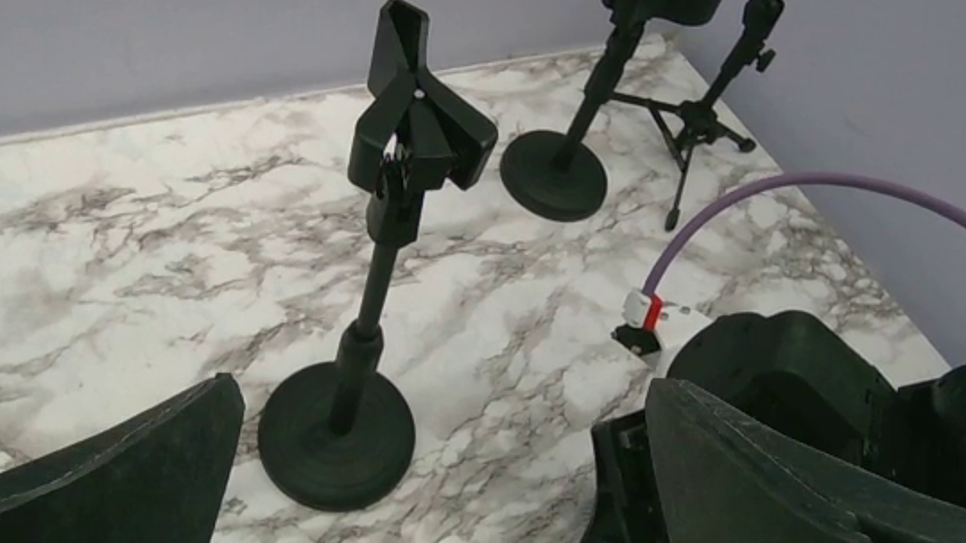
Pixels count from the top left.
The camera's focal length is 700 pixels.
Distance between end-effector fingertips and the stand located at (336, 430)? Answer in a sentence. The stand located at (336, 430) is located 353 mm from the end effector's fingertips.
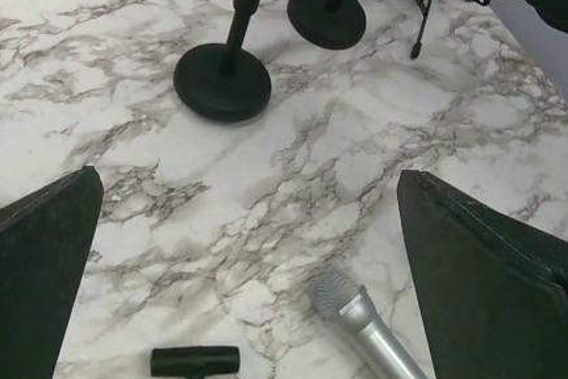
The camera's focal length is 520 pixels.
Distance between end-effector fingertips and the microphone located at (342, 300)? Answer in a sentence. The microphone located at (342, 300) is located 343 mm from the end effector's fingertips.
